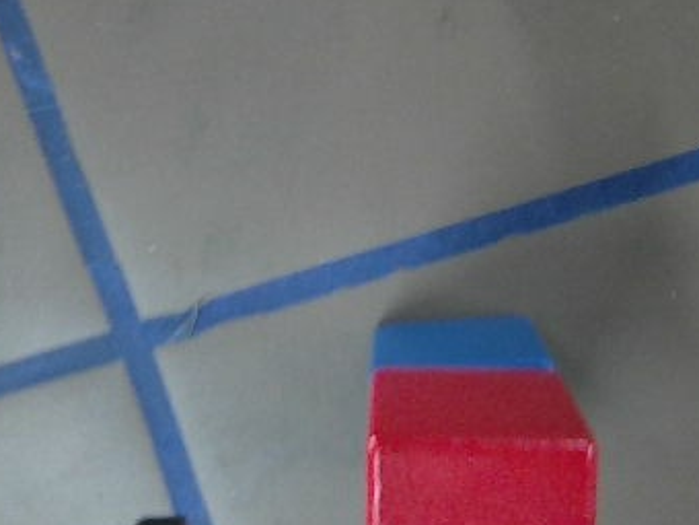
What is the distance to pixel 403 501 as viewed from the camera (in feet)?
0.668

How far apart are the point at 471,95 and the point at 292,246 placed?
72 mm

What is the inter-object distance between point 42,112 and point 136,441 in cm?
10.8

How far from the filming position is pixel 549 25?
279mm

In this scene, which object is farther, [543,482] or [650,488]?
[650,488]

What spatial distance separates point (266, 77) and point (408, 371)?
0.330 feet

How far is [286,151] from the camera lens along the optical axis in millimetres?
292

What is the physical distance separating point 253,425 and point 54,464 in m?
0.065

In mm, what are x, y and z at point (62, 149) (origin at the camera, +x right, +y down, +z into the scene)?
(-88, -35, 295)

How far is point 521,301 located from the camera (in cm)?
29.8

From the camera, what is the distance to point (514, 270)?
29.6 cm

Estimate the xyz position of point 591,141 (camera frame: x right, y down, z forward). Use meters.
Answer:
(0.074, -0.037, 0.286)

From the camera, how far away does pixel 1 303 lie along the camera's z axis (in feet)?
1.006

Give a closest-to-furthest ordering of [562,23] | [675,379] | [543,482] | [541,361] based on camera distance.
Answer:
1. [543,482]
2. [541,361]
3. [562,23]
4. [675,379]

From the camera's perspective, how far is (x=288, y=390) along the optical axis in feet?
1.010

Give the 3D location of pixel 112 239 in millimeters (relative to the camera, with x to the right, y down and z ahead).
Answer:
(-73, -7, 301)

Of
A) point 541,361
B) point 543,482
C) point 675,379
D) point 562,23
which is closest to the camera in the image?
point 543,482

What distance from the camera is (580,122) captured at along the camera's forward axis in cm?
28.5

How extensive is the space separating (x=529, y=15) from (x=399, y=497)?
0.495 feet

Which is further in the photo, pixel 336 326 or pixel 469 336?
pixel 336 326

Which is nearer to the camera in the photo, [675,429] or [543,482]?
[543,482]

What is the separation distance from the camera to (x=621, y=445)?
1.003ft

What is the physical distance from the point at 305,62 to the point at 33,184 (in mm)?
92
